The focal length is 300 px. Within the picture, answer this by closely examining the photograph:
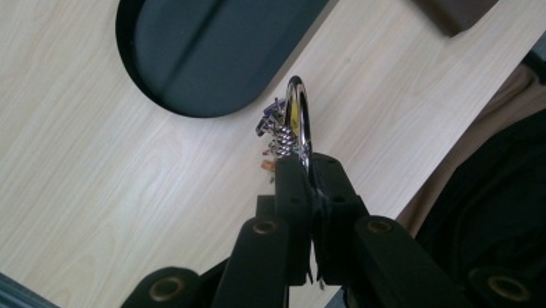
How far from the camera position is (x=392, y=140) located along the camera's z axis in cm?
32.6

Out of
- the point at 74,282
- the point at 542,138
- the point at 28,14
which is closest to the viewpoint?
the point at 28,14

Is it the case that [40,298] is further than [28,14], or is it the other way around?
[40,298]

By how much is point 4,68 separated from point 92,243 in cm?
19.8

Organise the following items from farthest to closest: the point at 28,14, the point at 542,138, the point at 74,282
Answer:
1. the point at 542,138
2. the point at 74,282
3. the point at 28,14

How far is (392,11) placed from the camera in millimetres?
310

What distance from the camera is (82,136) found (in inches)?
12.41

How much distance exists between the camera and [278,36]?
30.9cm

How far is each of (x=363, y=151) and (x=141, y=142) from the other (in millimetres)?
237

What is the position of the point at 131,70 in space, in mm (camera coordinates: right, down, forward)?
(-135, -80, 290)

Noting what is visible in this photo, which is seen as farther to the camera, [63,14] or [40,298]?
[40,298]

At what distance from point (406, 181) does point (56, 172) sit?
1.237ft

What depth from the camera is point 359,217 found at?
8.0 cm

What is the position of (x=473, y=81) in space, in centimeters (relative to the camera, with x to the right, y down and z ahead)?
(21.5, -7.8, 32.1)

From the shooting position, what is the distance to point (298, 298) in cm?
34.5

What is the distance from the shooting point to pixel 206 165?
0.32m

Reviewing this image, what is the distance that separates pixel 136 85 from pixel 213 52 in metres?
0.08

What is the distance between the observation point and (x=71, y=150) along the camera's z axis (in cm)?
31.7

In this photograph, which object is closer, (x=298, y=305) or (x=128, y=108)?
(x=128, y=108)

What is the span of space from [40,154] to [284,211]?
34.0cm

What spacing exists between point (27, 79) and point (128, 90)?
3.97 inches

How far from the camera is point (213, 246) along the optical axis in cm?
33.4

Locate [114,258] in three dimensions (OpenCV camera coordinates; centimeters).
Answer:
(-17.5, 11.6, 33.2)
